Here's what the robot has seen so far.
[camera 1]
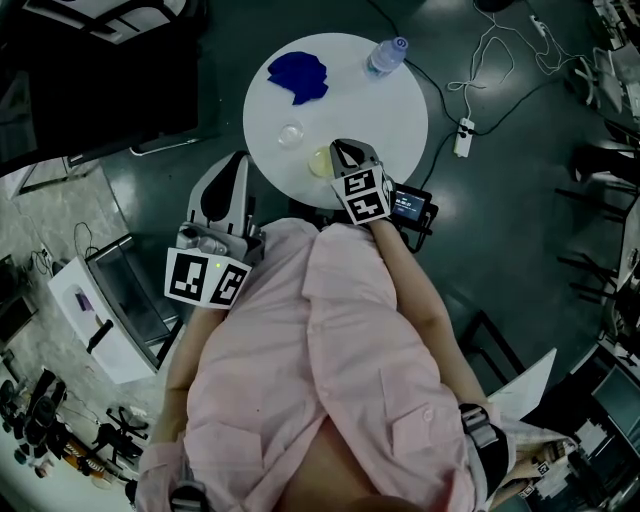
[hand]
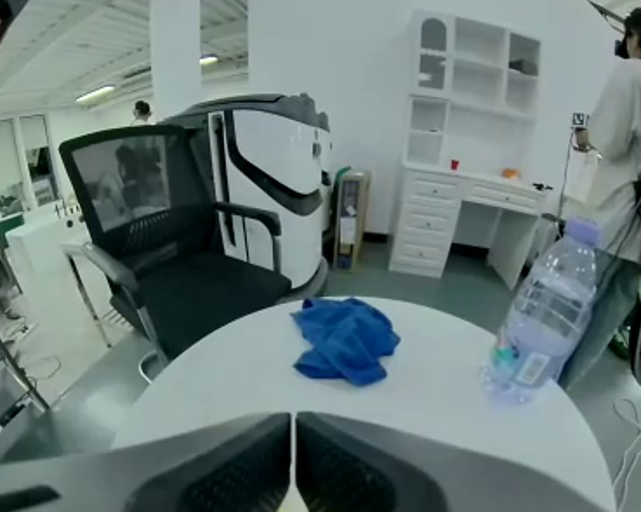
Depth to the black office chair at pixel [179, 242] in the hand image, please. 93 cm
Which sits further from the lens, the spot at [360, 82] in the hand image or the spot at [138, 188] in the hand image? The spot at [360, 82] in the hand image
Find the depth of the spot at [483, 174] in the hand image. 191 cm
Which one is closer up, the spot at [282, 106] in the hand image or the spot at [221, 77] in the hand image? The spot at [282, 106] in the hand image
